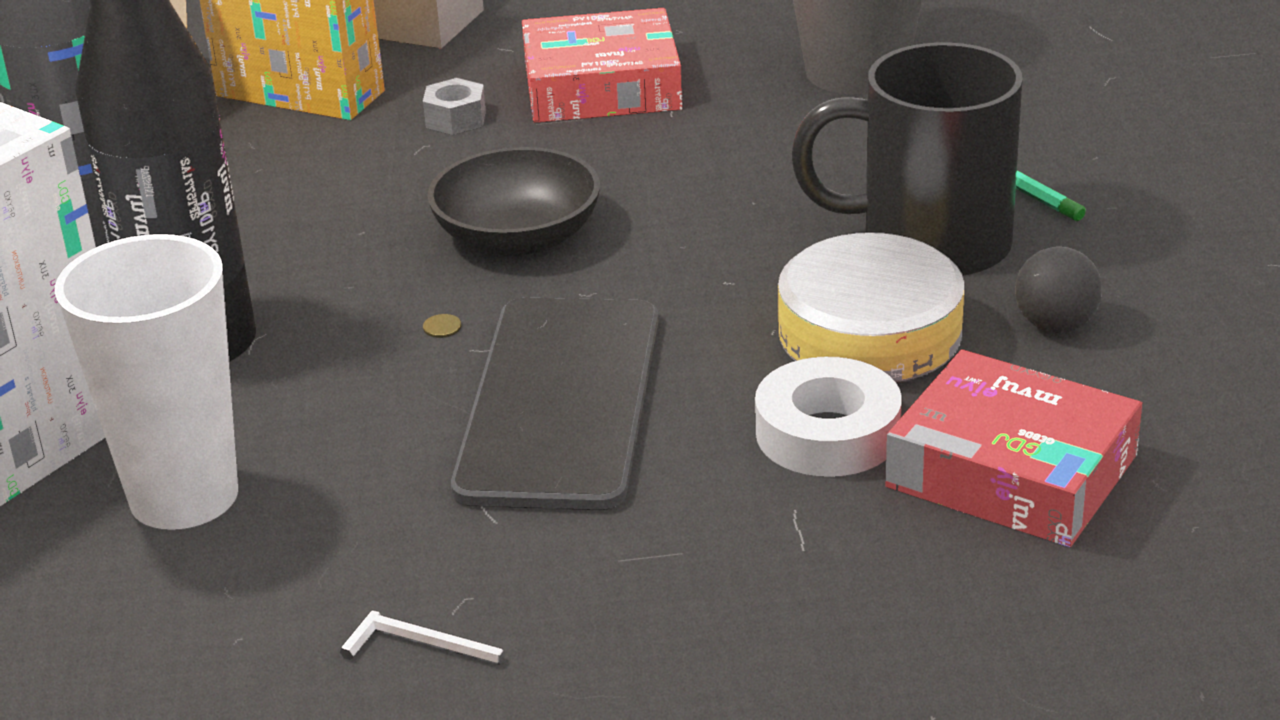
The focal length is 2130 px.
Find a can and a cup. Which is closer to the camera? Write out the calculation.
Can: at (872, 304), depth: about 96.1 cm
Cup: at (157, 372), depth: about 85.1 cm
Depths: 85.1 < 96.1
Answer: cup
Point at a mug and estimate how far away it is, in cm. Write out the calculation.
Position in the image: (931, 151)
Edges: (793, 149), (1016, 162)
Apparent span = sqrt((1016 - 793)^2 + (162 - 149)^2) = 223 px
Real span: about 10.7 cm
Distance from the camera = focal length * real span / apparent span = 2130 * 10.7 / 223 = 102.2 cm
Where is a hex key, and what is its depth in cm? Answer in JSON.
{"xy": [418, 637], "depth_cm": 83.4}
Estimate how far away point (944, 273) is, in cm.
98.0
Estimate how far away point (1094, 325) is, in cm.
100.2
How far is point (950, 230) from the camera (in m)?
1.028
